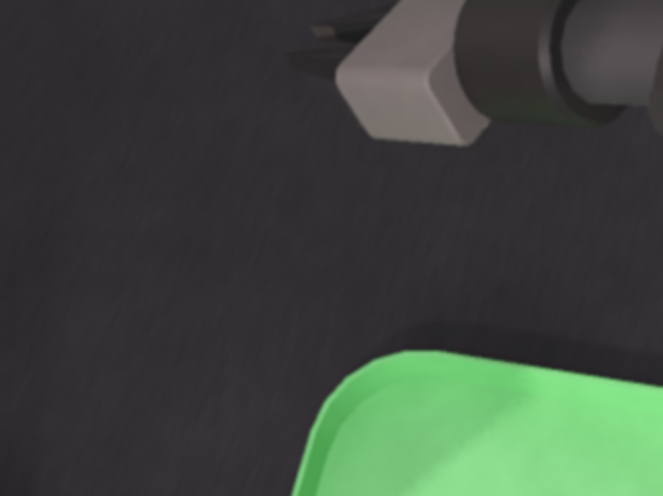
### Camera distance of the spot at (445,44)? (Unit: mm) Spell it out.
five hundred seventy-eight millimetres

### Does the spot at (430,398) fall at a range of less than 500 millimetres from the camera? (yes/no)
no

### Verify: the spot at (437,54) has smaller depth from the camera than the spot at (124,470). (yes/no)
yes

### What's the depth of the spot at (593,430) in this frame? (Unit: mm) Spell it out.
seven hundred nineteen millimetres

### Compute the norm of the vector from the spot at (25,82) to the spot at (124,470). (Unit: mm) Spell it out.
two hundred eighty-three millimetres

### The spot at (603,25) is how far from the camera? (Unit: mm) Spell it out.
five hundred twenty-three millimetres

